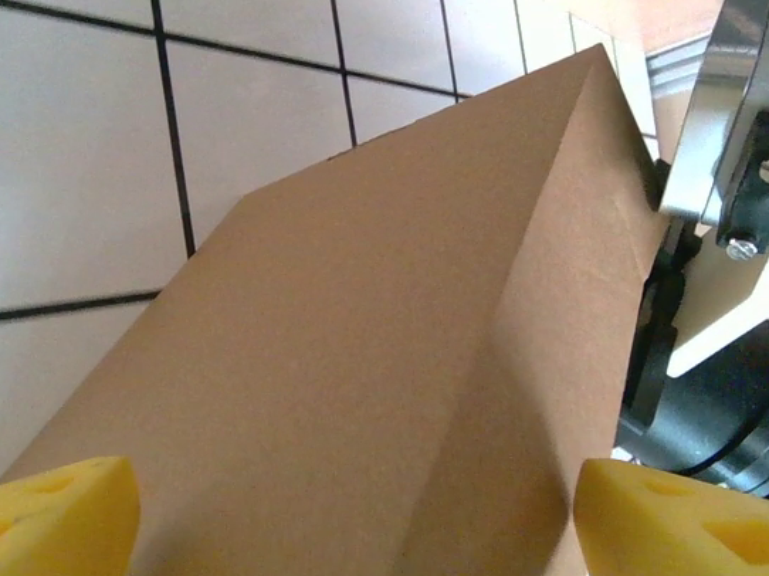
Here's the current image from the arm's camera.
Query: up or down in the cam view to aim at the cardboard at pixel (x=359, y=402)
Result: Up
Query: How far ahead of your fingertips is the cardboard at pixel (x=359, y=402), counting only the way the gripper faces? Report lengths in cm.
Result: Roughly 0.6 centimetres
